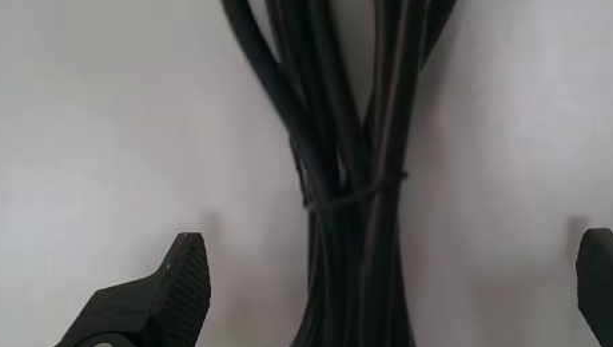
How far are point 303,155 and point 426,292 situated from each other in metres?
0.058

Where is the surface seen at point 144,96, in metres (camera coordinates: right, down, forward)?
(-0.046, -0.022, 0.175)

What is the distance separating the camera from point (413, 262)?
0.565 feet

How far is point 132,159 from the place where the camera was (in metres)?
0.177

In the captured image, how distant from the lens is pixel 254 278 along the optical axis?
7.01 inches

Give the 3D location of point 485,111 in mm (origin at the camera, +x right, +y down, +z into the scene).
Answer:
(52, -18, 165)

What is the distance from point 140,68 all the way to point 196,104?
19 millimetres

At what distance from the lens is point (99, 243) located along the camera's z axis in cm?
18.2

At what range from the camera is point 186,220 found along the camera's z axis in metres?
0.178

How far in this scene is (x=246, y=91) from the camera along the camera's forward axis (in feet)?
0.563

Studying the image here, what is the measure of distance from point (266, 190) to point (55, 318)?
0.079 metres

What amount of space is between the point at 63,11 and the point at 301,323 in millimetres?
112

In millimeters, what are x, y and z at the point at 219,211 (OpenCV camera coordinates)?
(-26, 12, 177)

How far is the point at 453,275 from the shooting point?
0.172m

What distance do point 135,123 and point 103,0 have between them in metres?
0.035

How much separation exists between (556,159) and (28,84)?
155mm

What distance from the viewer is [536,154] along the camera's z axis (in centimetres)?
16.5

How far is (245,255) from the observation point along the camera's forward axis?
178 millimetres
